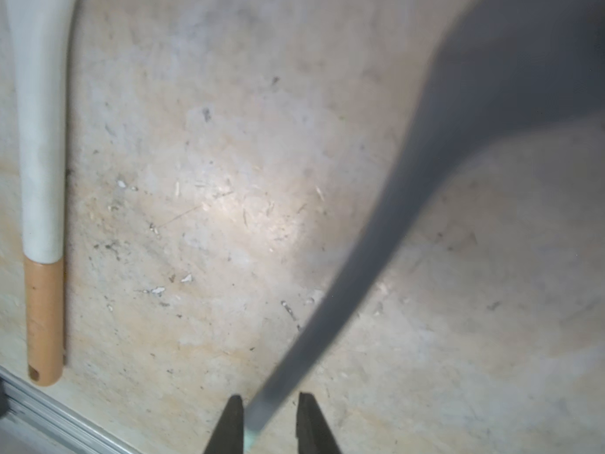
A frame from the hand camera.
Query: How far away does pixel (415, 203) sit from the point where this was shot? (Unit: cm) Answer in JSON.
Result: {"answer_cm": 9.4}
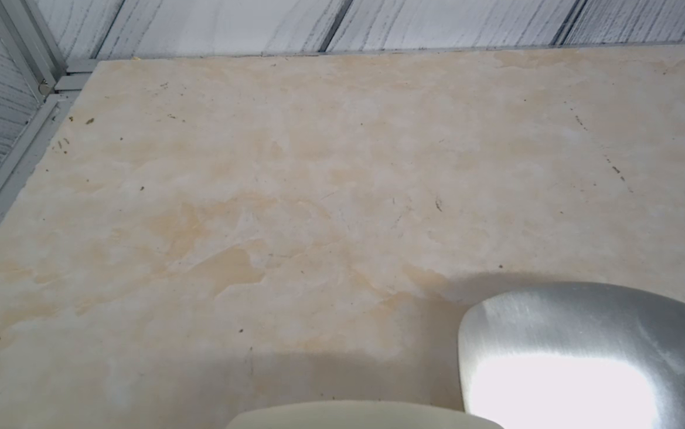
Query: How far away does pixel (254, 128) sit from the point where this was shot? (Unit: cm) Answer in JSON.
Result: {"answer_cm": 30.2}
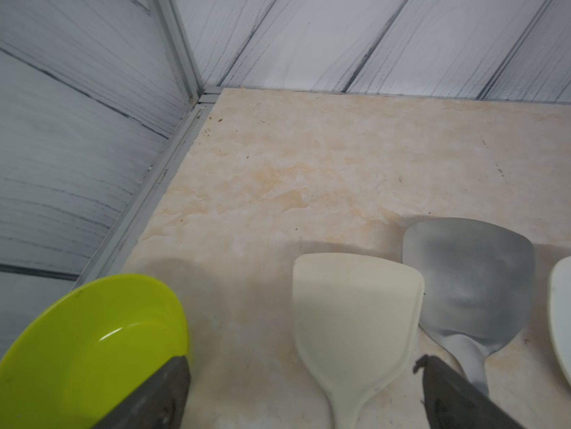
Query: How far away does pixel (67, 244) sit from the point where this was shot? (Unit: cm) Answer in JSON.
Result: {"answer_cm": 27.1}
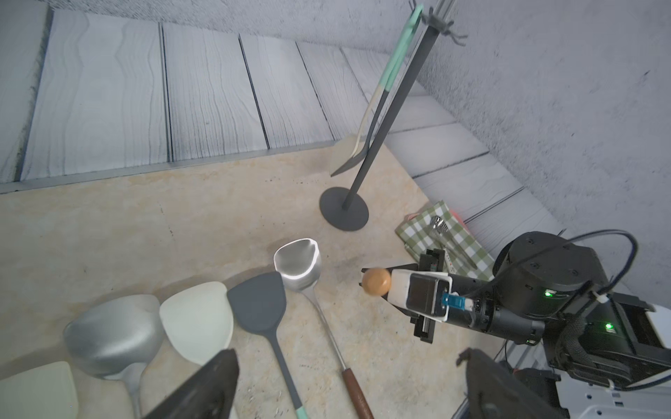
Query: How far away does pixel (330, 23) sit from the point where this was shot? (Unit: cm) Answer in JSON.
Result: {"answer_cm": 54.6}
